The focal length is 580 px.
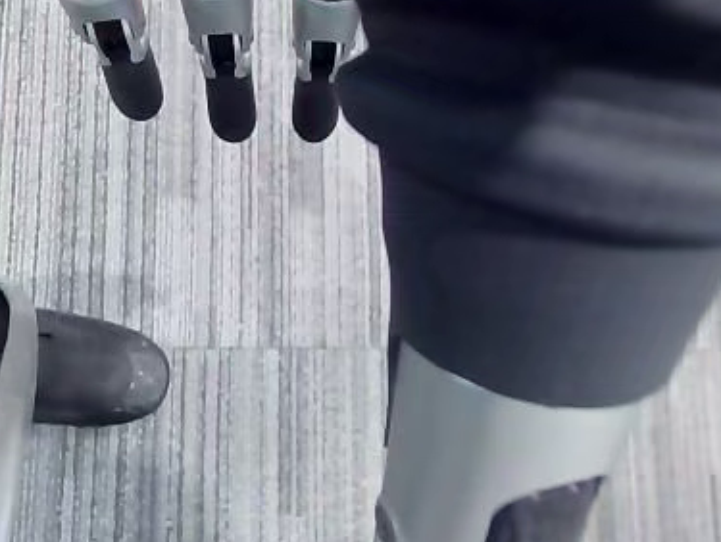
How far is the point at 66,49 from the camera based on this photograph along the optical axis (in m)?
0.387

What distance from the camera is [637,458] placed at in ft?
2.080

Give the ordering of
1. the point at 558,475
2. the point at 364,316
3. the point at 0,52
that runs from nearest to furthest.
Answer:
the point at 558,475, the point at 0,52, the point at 364,316

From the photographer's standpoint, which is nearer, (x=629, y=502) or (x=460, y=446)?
(x=460, y=446)

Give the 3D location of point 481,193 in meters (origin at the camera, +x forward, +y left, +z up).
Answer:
(0.055, -0.011, 0.007)

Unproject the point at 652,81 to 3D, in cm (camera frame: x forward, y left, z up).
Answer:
(4.8, -2.4, 1.6)

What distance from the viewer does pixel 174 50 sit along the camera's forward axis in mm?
422

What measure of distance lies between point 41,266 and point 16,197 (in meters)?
0.048

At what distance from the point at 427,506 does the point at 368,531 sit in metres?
0.440

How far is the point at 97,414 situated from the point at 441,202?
1.199 feet

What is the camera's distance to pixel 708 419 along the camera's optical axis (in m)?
0.697

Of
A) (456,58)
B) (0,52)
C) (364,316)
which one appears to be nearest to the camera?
(456,58)

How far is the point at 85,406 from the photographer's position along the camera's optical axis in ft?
1.171

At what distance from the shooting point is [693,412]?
682mm

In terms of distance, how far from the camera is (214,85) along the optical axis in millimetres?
152

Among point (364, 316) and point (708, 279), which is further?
point (364, 316)

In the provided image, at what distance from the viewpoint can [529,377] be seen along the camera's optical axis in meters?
0.064

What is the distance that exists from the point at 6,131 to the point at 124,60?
28.8 centimetres

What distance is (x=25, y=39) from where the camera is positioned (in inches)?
14.79

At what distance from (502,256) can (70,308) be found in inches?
15.39

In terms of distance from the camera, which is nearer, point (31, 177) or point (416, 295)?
point (416, 295)

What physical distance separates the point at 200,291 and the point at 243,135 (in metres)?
0.278

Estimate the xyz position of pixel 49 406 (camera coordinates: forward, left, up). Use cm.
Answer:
(34.2, 18.1, -7.8)
